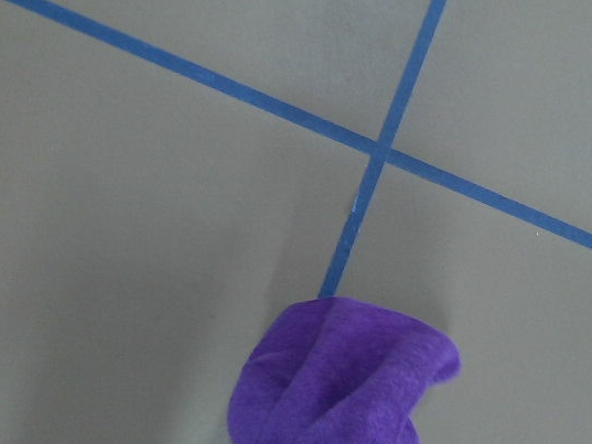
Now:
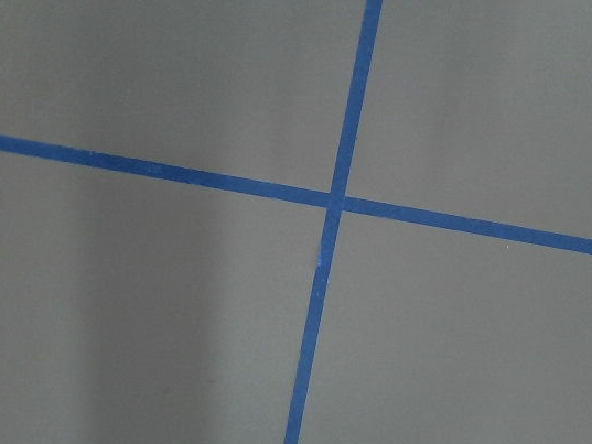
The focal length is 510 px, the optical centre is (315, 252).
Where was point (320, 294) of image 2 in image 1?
[348, 243]
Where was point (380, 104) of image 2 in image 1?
[439, 72]
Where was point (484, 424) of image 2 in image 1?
[492, 421]
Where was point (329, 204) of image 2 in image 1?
[374, 152]
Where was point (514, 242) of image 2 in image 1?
[543, 232]
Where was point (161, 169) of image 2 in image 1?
[216, 80]
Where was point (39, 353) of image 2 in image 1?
[27, 243]
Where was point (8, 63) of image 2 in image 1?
out of view
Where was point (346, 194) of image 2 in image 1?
[392, 147]
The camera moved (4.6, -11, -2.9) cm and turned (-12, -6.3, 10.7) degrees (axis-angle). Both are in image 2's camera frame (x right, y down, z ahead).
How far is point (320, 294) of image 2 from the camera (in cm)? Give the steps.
Match in image 1: (348, 243)
Lens distortion: small
With the camera's turn undone = (348, 243) rotated by (12, 6.3, -10.7) degrees = (394, 122)
Disparity in y = 122 - 294 = -172 px
Pixels from centre = 122 - 252 = -130 px
Depth = (focal length * move down - pixels from centre * move ahead) / disparity = (510 * (-11) - (-130) * (-2.9)) / (-172) = (-5610 - 377) / (-172) = -5987 / (-172) = 34.8 cm
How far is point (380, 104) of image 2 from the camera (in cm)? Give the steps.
Match in image 1: (439, 72)
Lens distortion: small
With the camera's turn undone = (439, 72) rotated by (12, 6.3, -10.7) degrees = (466, -98)
Disparity in y = -98 - 104 = -202 px
Pixels from centre = -98 - 252 = -350 px
Depth = (focal length * move down - pixels from centre * move ahead) / disparity = (510 * (-11) - (-350) * (-2.9)) / (-202) = (-5610 - 1015) / (-202) = -6625 / (-202) = 32.8 cm
